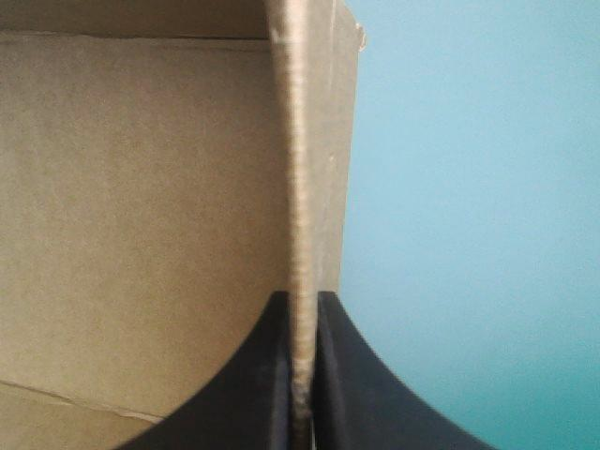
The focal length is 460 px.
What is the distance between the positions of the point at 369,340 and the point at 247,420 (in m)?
0.25

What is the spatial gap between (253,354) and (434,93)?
255mm

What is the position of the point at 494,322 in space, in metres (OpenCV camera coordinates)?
(0.128, 0.079, 0.307)

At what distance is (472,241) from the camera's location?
30.8cm

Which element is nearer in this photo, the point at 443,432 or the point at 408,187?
the point at 443,432

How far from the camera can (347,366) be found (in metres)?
0.08

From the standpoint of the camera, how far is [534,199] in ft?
1.00

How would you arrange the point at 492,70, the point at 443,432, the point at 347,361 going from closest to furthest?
the point at 443,432, the point at 347,361, the point at 492,70

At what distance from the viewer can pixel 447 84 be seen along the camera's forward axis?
0.30 metres

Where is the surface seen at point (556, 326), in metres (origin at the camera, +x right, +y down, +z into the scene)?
(0.169, 0.081, 0.308)

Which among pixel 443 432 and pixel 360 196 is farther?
pixel 360 196

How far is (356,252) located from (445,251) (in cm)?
5.9

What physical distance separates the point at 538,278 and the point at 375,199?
0.395 ft

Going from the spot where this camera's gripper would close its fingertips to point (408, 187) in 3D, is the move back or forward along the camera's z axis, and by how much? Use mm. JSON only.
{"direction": "forward", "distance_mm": 183}

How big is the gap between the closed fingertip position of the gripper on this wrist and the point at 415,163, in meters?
0.21

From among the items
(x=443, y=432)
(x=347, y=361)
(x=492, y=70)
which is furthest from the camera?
(x=492, y=70)

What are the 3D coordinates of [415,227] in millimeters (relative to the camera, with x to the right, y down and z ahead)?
(77, 16, 305)

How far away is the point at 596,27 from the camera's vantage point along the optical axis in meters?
0.28

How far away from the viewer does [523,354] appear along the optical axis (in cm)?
30.6

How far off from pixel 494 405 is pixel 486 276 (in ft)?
0.27

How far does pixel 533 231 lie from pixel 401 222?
0.09 metres

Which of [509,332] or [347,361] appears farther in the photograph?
[509,332]

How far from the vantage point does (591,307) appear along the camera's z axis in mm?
308

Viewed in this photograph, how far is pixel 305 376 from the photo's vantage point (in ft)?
0.34

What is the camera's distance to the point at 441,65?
297 millimetres

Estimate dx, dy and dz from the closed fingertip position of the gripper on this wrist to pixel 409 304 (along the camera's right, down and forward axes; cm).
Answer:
(7.1, 3.4, 18.1)

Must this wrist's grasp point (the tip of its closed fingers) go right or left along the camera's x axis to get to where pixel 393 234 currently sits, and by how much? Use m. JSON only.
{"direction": "right", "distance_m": 0.061}
